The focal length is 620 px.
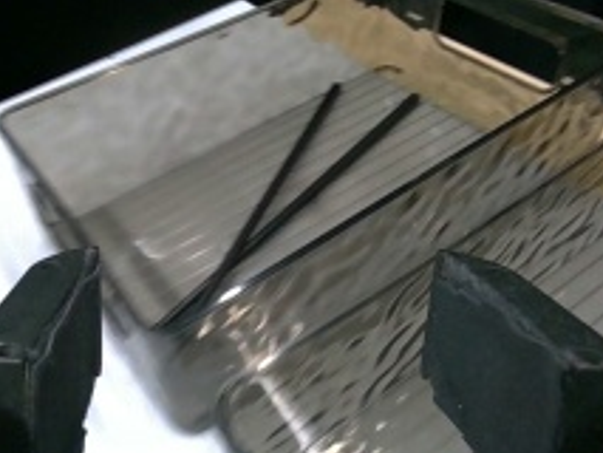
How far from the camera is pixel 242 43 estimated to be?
1.124 ft

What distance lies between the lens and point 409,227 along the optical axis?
24.8 cm

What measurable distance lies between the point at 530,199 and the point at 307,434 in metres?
0.12

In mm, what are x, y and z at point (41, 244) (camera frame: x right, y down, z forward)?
(-140, 10, 315)

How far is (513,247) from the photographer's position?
25.3cm

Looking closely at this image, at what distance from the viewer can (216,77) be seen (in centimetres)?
34.3

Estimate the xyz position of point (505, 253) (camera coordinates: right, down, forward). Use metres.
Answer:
(0.077, 0.011, 0.251)

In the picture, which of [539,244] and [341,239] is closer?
[341,239]

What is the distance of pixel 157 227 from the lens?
1.057ft

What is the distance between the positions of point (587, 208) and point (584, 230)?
0.065ft

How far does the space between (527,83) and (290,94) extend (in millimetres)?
132

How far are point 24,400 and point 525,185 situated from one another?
10.89 inches

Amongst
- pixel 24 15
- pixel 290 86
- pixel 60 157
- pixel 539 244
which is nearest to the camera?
pixel 539 244

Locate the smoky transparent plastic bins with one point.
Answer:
[397,162]

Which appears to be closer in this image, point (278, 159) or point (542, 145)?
point (542, 145)

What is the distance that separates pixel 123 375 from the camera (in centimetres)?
26.1

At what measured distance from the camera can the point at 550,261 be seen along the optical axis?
0.30 m

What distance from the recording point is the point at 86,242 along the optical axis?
21.8 centimetres
